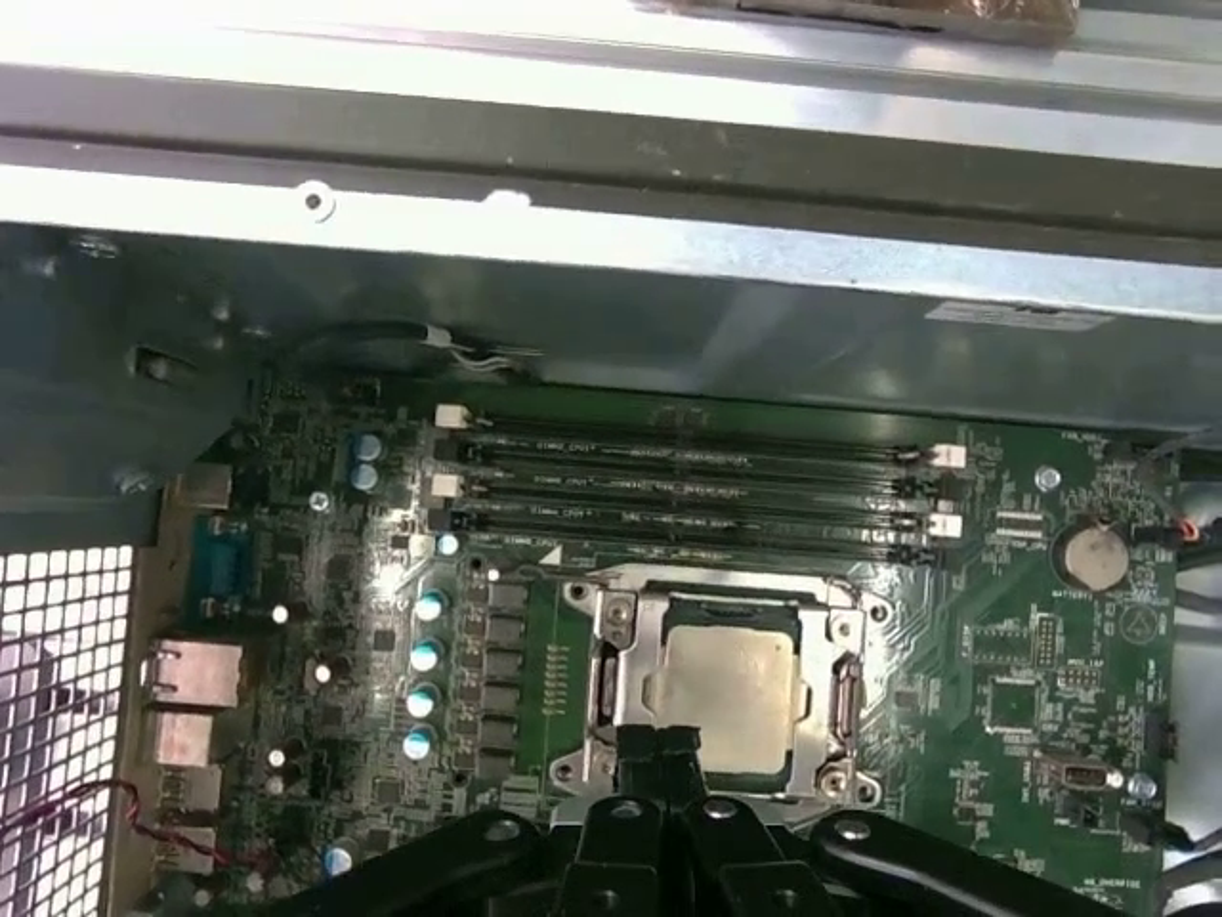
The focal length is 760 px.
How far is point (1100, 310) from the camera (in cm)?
9.1
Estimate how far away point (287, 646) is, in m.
0.232
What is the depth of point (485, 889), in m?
0.101
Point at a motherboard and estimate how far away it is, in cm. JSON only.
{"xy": [902, 616], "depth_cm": 23.7}
